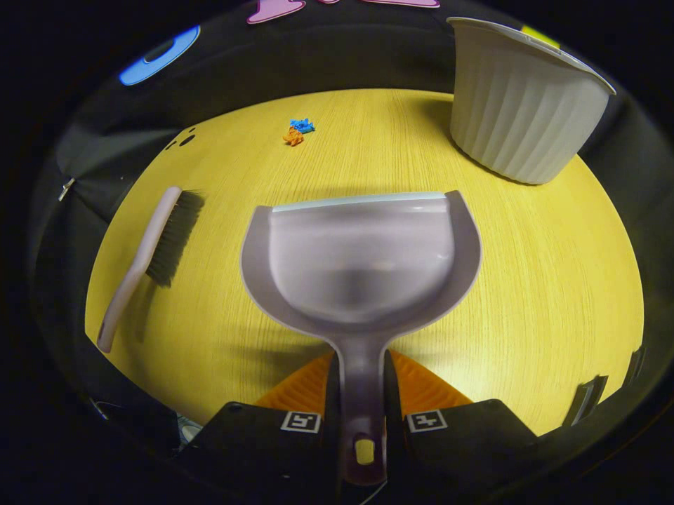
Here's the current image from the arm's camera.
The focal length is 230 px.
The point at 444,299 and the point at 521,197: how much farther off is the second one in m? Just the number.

0.063

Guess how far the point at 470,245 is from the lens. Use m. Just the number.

0.145

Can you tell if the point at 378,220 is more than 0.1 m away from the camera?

yes

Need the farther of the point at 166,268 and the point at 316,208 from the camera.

point at 166,268

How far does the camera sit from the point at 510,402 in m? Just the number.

0.111

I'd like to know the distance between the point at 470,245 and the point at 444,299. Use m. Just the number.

0.050

